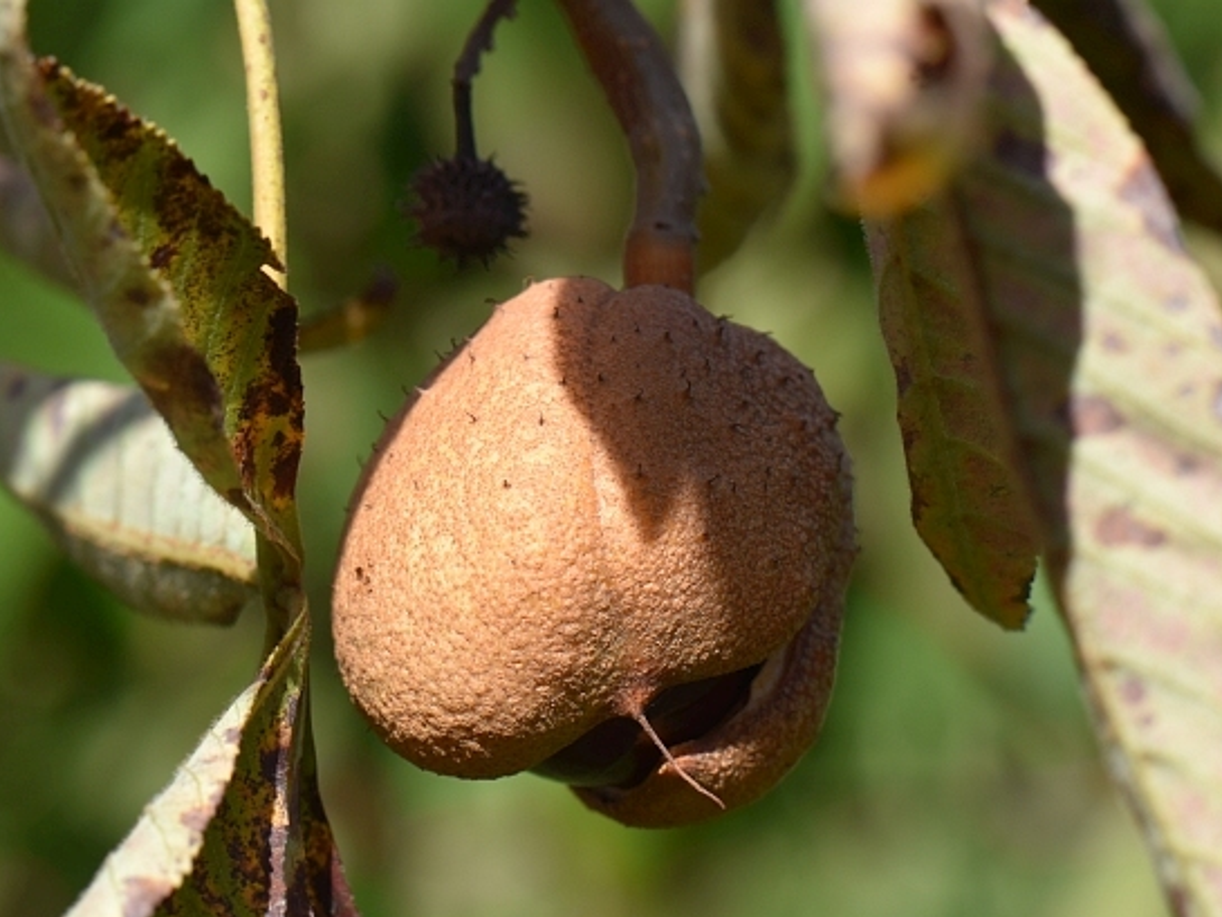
**Question:** Tell me how wide the brown seed pod is. Give it in inches.
**Answer:** Approximately 1.9 in

**Question:** If I drew a straight line from the leaf with brown spots at (956,415) to the brown seed pod at (602,557), how long would it be, in inches?
**Answer:** Approximately 1.4 in

